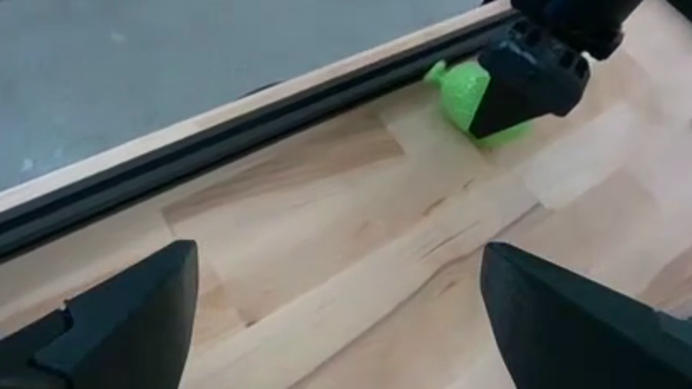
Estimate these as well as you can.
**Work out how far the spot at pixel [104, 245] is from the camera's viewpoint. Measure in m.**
Estimated at 0.298m.

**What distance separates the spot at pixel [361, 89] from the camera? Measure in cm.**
The camera is 39.0cm from the spot at pixel [361, 89].

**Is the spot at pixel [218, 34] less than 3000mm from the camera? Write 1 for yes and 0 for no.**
1

